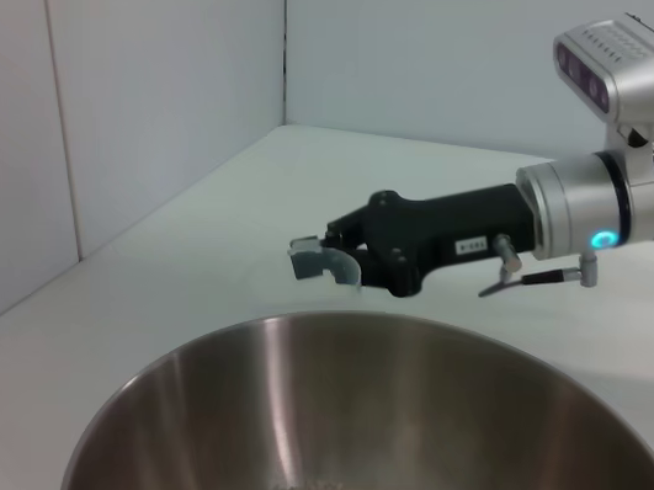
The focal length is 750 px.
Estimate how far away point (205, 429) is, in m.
0.357
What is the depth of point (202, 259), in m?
0.612
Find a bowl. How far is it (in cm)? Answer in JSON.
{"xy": [432, 413], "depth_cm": 37.8}
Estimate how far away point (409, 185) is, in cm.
74.5
